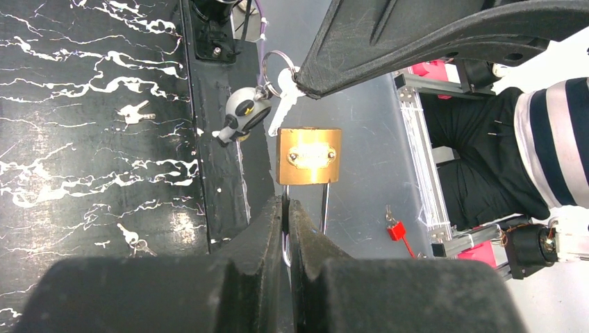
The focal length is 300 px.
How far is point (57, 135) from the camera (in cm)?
37.5
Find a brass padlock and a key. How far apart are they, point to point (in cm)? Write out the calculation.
Brass padlock: pixel (308, 145), depth ≈ 13.2 cm
Key: pixel (291, 94), depth ≈ 13.5 cm
Offset in the image plane ≈ 2.4 cm
Depth offset = 13.5 - 13.2 = 0.3 cm
Total distance = √(offset in the image plane² + depth offset²) = √(2.4² + 0.3²) = 2.4 cm
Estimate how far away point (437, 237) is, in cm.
70.3
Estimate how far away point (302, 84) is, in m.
0.130
